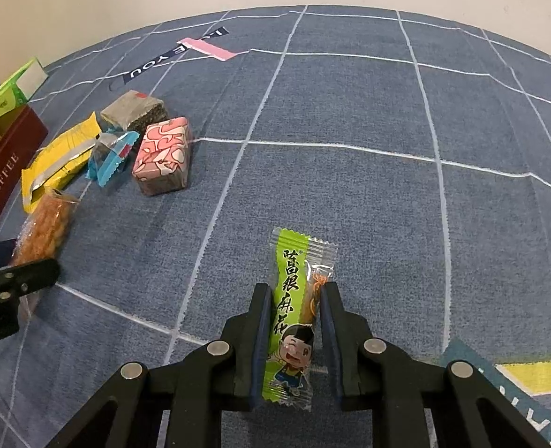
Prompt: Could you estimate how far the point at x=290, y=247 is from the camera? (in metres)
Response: 0.130 metres.

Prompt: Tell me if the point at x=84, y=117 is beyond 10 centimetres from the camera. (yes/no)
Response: Yes.

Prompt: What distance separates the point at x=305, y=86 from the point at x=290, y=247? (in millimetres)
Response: 144 millimetres.

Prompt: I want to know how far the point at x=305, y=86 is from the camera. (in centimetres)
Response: 20.9 centimetres.

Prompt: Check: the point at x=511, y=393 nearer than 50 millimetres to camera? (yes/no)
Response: No.

